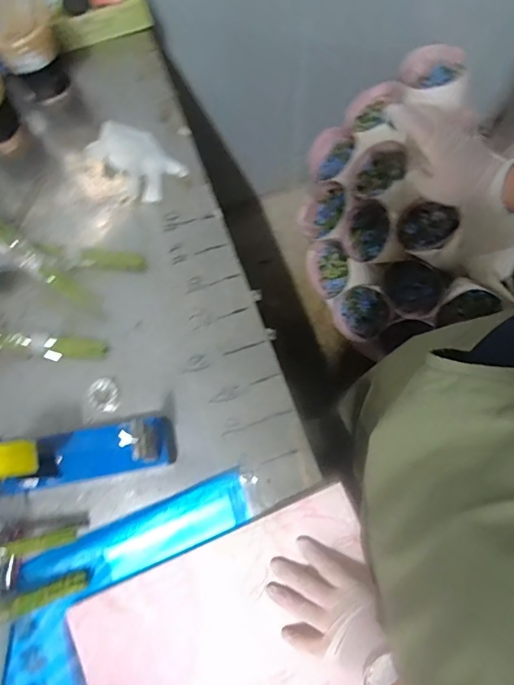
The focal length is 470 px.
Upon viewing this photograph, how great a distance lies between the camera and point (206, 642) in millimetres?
502

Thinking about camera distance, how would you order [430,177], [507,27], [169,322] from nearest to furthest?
[430,177] < [169,322] < [507,27]

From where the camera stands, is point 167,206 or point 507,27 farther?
point 507,27

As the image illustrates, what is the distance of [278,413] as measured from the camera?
1.971 feet

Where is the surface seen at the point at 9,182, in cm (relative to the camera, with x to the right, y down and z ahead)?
(-36.3, -23.5, 69.4)

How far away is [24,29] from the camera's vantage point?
586mm

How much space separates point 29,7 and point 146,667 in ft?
2.532

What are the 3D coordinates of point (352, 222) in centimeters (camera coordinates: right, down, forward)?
(18.6, -23.2, 91.7)

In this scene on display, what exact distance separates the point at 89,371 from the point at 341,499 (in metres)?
0.346

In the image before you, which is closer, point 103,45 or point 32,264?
point 32,264

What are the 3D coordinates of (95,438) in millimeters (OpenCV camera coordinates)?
(-190, 113, 559)

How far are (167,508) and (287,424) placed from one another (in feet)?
0.573

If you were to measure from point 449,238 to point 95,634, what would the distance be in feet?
2.617

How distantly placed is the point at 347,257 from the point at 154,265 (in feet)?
1.384

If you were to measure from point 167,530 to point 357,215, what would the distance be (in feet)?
2.151

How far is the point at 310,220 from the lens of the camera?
98.3 centimetres

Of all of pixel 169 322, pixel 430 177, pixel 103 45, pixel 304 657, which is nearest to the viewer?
pixel 304 657

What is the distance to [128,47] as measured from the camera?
2.333 ft

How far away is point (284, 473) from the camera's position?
57.8 cm

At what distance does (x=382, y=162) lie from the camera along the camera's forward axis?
0.886 meters

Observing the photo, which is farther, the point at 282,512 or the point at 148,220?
the point at 148,220

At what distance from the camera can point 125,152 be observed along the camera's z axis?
662 mm

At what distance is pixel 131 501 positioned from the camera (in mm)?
562
